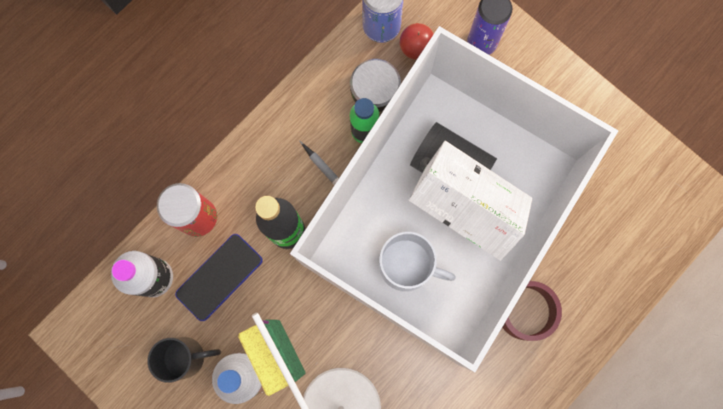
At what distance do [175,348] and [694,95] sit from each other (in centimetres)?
178.8

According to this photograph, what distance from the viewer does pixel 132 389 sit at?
1.094 metres

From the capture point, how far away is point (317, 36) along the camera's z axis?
86.29 inches

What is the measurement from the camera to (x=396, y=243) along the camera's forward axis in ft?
3.686

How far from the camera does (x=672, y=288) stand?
1104 millimetres

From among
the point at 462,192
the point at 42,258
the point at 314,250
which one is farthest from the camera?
the point at 42,258

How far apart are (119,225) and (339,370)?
124.5 centimetres

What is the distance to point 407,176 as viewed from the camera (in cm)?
114.7

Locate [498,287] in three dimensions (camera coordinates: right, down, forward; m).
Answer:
(0.222, 0.135, 1.113)

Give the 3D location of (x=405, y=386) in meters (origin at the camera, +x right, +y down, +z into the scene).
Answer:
(0.070, 0.289, 1.090)

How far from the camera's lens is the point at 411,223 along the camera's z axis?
3.717 feet

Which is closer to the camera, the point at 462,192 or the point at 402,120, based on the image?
the point at 462,192

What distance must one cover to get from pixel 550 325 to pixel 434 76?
1.495 feet

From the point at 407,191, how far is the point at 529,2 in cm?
131.7

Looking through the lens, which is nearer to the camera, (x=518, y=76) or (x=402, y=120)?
(x=518, y=76)

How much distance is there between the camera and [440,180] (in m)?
0.928

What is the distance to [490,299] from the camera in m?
1.109
